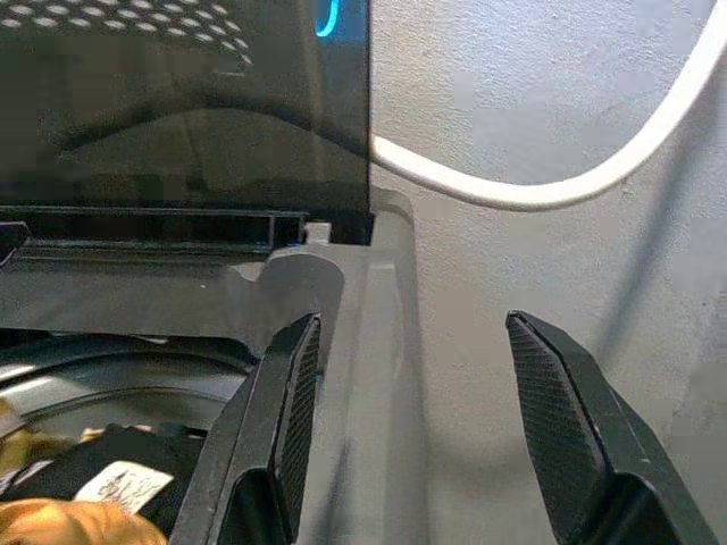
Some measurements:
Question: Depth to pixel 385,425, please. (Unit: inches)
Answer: Depth: 6.3 inches.

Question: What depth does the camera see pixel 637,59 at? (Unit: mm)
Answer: It's 406 millimeters away.

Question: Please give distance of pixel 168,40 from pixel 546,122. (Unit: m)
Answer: Roughly 0.328 meters in a straight line.

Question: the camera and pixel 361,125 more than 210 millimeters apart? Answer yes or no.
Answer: Yes

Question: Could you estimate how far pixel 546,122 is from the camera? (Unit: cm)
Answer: Around 43.1 centimeters.

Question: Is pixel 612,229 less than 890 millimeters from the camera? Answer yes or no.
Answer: Yes

